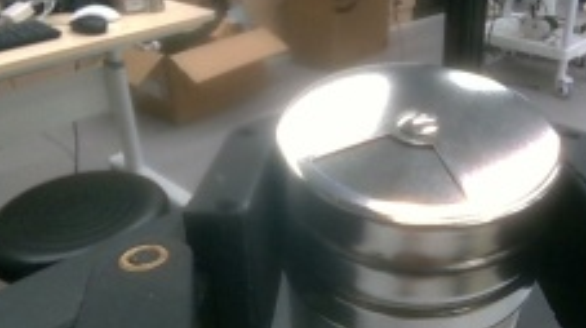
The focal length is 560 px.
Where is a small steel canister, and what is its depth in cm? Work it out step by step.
Location: (419, 148)
Endpoints: (285, 258), (525, 258)
Size in pixels = 525 - 285 = 240 px
Real size ≈ 3.4 cm
Depth = focal length × real size / size in pixels = 560 × 3.4 / 240 = 7.9 cm
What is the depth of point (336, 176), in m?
0.072
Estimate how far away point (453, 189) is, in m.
0.071
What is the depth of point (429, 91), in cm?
9.2
